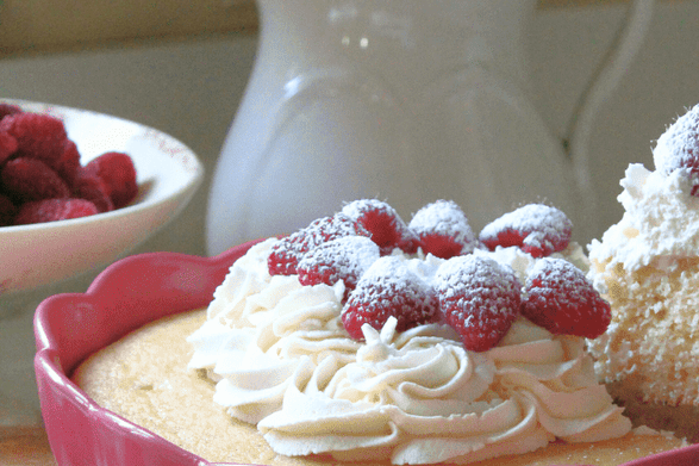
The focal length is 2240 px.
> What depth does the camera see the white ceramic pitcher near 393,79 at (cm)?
84 cm
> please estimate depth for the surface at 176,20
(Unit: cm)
109 cm
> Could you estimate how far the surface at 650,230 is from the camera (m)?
0.71 m
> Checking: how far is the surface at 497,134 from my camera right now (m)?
0.85 m
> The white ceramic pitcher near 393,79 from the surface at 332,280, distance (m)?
0.18 m
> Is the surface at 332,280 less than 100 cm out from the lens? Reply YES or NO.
YES
